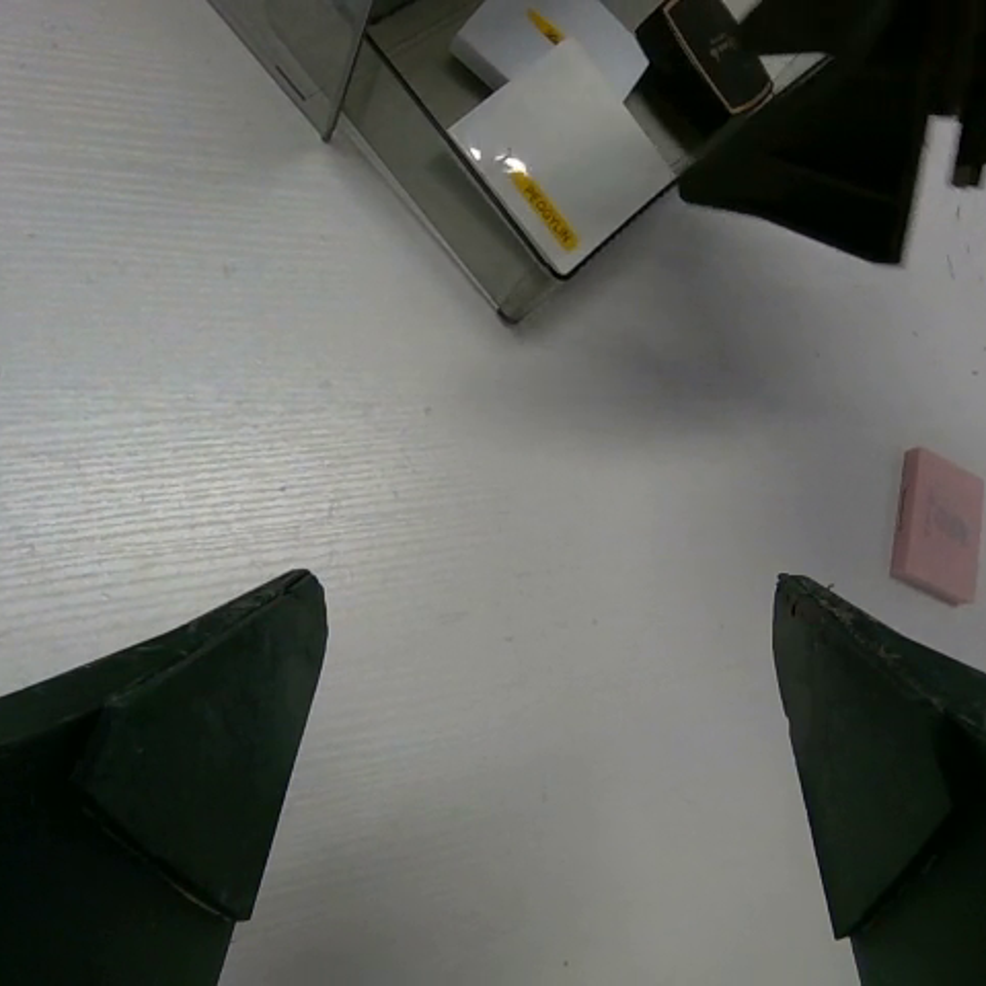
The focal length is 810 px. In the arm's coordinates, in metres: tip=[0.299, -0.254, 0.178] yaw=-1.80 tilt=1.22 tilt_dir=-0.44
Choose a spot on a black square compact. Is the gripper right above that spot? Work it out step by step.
Black square compact: at (713, 46)
Where the gripper would land: (339, 657)
Offset right in the image ≈ 0.144 m
Offset up in the image ≈ 0.294 m
Image right, in the arm's axes = (cos(yaw), sin(yaw)) = (cos(-1.80), sin(-1.80)) = (-0.227, -0.974)
Image up, in the arm's axes = (-sin(yaw), cos(yaw)) = (0.974, -0.227)
Move = offset right × image right + offset up × image up = 0.144 × (-0.227, -0.974) + 0.294 × (0.974, -0.227) = (0.254, -0.207) m
Goal = tip + move = (0.299, -0.254) + (0.254, -0.207) = (0.553, -0.461) m
Distance to move = √(0.254² + (-0.207)²) = 0.328 m
Lined up (within 0.02 m)? 0.328 ≥ 0.02, so no
